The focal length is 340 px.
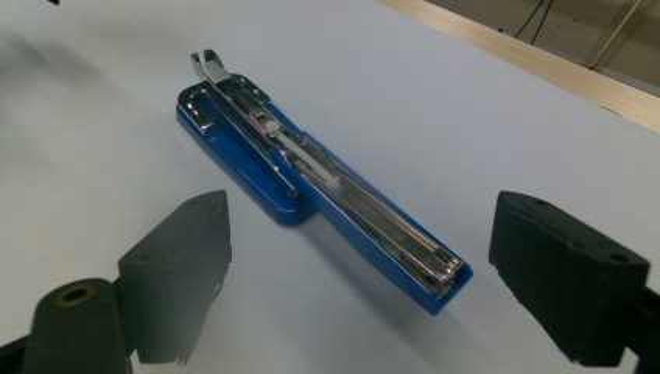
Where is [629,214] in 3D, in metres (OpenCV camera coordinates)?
(0.183, 0.017, 0.205)

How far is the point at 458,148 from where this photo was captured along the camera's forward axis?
0.769ft

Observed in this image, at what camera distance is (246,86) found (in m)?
0.24

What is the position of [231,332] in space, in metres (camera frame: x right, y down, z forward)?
(-0.044, 0.066, 0.152)

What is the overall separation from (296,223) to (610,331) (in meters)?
0.14

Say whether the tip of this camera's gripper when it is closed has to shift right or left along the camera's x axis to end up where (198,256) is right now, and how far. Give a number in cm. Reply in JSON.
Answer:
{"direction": "left", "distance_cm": 3.8}

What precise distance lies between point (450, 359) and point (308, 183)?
103 mm

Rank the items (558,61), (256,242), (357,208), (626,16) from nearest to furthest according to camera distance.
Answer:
(357,208) → (256,242) → (558,61) → (626,16)

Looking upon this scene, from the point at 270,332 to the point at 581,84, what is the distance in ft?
1.22

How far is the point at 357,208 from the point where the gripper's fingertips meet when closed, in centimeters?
4.5

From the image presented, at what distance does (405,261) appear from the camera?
13.9 cm

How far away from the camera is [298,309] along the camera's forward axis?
15.9 cm

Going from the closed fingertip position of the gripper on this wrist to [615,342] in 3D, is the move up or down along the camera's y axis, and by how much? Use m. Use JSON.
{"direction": "down", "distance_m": 0.025}

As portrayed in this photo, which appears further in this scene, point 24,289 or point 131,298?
point 24,289

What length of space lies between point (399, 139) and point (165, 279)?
0.652 ft

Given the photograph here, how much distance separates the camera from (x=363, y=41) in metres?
0.32

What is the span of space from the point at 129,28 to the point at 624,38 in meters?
1.42

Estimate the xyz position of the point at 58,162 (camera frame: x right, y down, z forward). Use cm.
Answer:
(-17.0, -1.5, 21.0)

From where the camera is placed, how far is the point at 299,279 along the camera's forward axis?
0.17 meters

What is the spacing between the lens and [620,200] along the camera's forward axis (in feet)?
0.69

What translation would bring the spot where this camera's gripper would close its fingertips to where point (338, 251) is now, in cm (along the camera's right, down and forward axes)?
(-0.4, 2.8, 6.7)

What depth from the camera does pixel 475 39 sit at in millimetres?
386

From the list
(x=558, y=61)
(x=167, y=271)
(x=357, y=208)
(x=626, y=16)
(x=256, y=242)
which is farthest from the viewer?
(x=626, y=16)

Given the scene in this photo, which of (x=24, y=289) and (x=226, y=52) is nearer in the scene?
(x=24, y=289)

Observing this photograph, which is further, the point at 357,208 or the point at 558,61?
the point at 558,61

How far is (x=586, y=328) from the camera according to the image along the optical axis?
6.8cm

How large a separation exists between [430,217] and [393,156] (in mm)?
51
